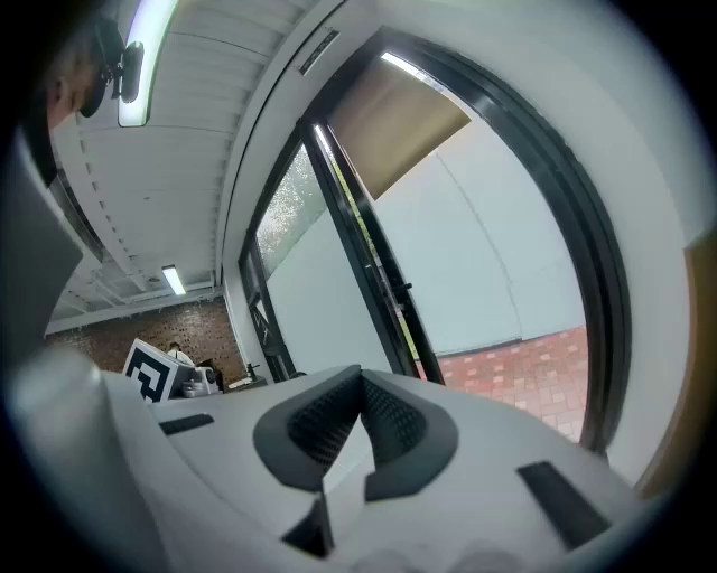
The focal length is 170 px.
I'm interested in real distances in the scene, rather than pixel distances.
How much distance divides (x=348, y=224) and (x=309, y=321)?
90.2 cm

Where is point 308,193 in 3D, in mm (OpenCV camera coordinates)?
(-367, -635, 1090)

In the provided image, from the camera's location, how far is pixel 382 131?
2.151 ft

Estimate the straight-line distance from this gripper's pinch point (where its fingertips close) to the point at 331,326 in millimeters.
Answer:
1096

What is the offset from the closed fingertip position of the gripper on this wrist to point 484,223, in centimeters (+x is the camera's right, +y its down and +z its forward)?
(44.8, -25.9, 38.8)

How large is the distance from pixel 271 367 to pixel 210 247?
222.8 cm

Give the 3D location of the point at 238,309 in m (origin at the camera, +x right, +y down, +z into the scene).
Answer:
(-2.091, 0.482, 2.485)

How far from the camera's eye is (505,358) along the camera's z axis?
1.394 metres

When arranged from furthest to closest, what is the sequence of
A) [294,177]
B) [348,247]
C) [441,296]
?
[294,177] > [348,247] > [441,296]

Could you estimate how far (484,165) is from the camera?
44.1cm

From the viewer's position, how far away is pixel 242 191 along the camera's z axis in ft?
4.551

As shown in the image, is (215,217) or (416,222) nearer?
(416,222)

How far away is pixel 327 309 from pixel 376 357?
0.470 meters

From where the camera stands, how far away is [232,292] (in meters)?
2.480

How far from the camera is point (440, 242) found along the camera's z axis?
0.621 m

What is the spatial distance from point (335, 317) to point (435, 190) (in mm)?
917

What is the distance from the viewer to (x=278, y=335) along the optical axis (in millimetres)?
1881

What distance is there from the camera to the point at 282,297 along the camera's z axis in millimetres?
1639

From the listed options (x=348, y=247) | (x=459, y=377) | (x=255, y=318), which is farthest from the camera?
(x=255, y=318)

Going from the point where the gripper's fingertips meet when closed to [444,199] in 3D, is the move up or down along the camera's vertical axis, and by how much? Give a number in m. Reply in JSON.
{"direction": "up", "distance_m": 0.373}

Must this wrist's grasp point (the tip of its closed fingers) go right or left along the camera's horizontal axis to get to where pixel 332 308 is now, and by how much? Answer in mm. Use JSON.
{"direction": "left", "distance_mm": 180}

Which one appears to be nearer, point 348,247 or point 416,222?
point 416,222

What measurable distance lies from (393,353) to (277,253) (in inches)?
56.00

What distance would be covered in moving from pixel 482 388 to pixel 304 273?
1911 mm

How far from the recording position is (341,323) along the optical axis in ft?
3.512

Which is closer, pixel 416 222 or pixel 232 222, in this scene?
pixel 416 222

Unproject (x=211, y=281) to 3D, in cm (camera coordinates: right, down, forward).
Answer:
(-333.2, 0.0, 302.7)
